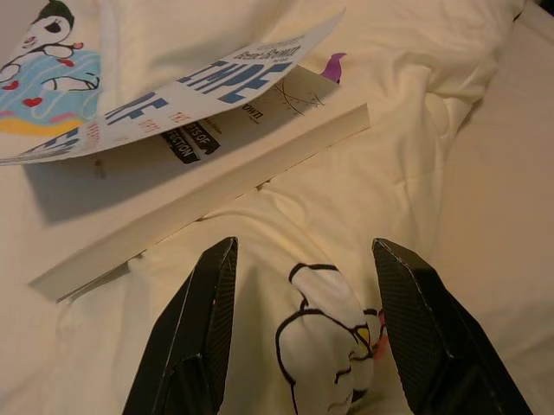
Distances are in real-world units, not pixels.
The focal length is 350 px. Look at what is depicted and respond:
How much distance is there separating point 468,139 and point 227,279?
296 millimetres

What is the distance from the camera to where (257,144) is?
203 mm

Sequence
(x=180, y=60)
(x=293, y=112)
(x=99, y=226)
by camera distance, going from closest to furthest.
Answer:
(x=99, y=226) → (x=293, y=112) → (x=180, y=60)

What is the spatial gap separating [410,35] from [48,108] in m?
0.31

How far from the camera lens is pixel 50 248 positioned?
174 millimetres

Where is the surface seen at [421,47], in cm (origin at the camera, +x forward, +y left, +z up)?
(27.6, -11.5, 12.3)

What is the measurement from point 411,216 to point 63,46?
0.37m

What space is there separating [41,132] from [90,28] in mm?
159

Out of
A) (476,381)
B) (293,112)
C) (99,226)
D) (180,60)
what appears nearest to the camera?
(476,381)

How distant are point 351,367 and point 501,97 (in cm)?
31.8

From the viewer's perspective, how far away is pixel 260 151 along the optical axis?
199mm

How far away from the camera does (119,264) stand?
180mm

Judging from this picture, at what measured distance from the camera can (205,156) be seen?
201 mm

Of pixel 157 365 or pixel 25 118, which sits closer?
pixel 157 365

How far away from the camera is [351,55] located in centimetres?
27.3

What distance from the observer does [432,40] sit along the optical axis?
0.28m

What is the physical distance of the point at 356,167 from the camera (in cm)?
20.8

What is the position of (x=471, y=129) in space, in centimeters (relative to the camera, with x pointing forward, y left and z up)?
(32.0, -17.8, 6.8)

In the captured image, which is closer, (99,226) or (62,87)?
(99,226)

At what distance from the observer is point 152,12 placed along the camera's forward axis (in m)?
0.30

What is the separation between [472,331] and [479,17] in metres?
0.33

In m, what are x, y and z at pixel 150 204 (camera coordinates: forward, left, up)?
(0.185, 0.065, 0.000)
